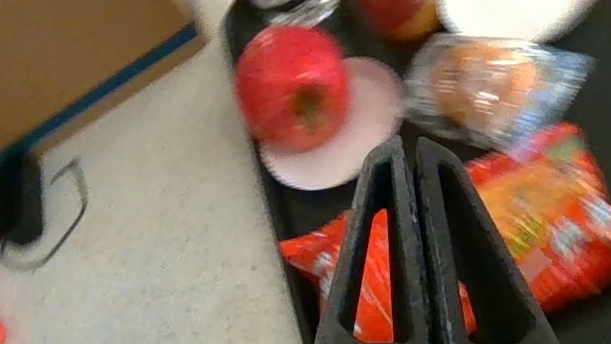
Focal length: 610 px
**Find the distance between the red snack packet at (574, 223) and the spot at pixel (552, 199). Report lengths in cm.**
1.6 cm.

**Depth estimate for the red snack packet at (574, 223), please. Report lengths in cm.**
29.3 cm.

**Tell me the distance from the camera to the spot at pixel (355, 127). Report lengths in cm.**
41.8 cm.

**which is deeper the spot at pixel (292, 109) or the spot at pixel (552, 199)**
The spot at pixel (292, 109).

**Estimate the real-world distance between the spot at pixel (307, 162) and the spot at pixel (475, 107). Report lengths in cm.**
12.1 cm.

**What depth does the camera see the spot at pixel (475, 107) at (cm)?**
35.8 cm.

